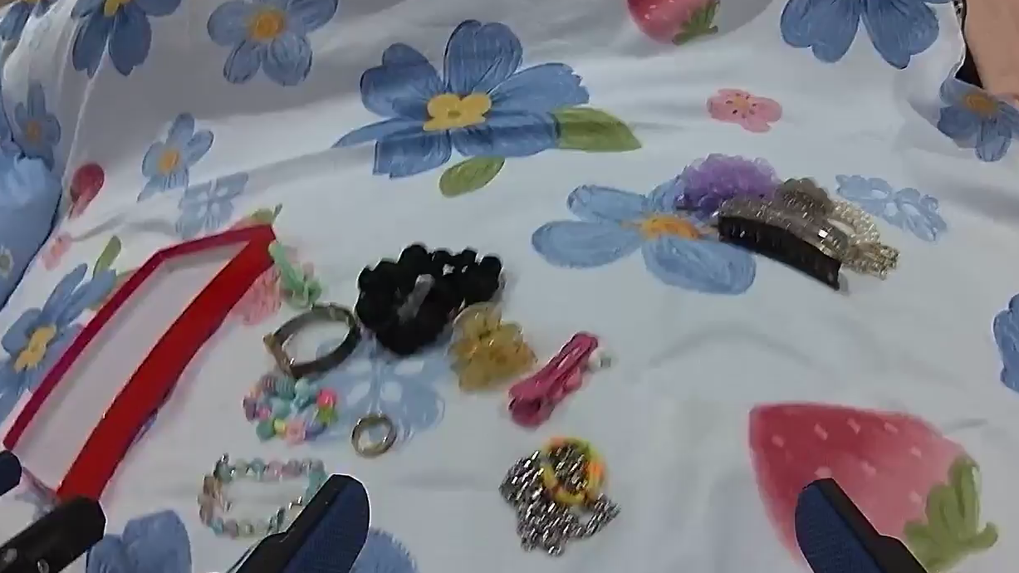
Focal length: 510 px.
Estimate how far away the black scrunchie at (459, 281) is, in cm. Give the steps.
Actual size ~ 8.6 cm
Edges: (362, 325), (494, 256)
Size in the image = sqrt((494 - 362)**2 + (325 - 256)**2) = 149 px
Depth = focal length * actual size / size in the image = 510 * 8.6 / 149 = 29.4 cm
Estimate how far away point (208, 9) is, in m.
0.434
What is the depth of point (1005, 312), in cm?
25.9
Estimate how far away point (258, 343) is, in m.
0.293
